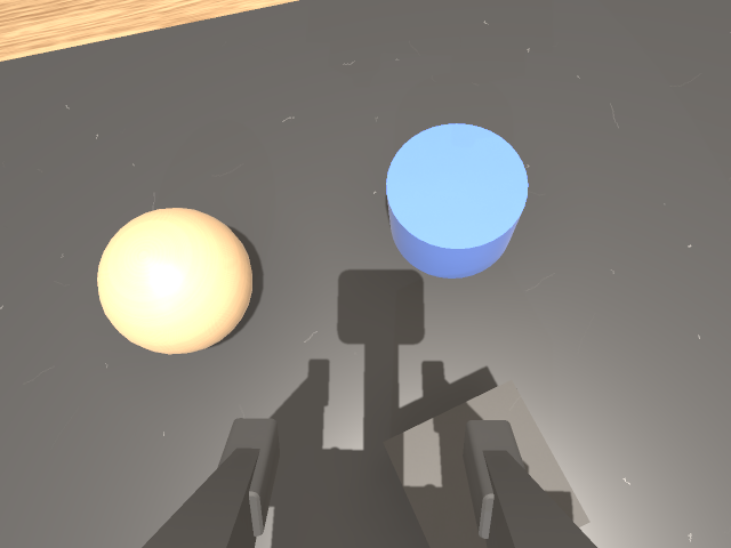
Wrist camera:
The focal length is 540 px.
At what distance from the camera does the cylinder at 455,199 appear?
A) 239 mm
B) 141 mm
A
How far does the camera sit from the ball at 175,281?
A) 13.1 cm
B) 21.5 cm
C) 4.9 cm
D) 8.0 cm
B
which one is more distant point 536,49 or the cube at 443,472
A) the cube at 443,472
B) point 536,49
B
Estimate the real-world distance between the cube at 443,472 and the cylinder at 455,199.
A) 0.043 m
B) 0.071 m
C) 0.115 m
C
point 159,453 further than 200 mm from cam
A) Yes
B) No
A
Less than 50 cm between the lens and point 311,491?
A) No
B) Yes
B
